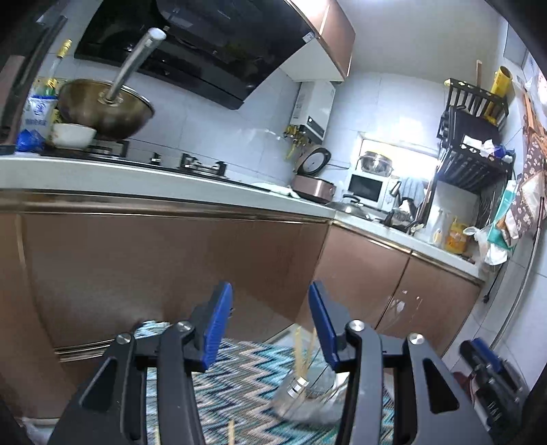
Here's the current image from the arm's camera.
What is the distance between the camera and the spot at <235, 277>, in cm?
61.2 cm
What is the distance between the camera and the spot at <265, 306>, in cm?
82.8 cm
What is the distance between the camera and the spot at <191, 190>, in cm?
39.4 cm
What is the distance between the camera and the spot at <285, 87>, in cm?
122.9 cm
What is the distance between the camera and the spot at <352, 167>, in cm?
152.9 cm
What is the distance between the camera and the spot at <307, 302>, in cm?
115.4 cm
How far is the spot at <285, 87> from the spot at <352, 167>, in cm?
80.3 cm
